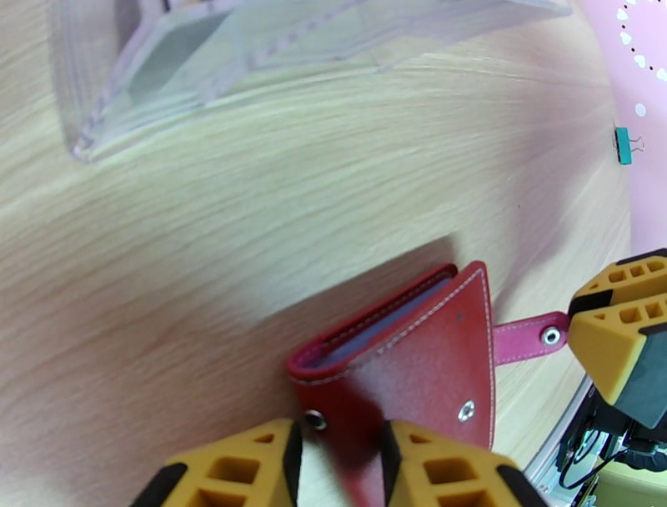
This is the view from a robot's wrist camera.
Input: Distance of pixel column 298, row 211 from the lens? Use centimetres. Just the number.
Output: 9.1
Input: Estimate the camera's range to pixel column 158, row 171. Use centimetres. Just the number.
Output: 7.1
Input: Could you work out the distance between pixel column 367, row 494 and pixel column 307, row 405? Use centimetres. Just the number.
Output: 4.4
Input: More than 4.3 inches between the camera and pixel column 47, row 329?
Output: Nope
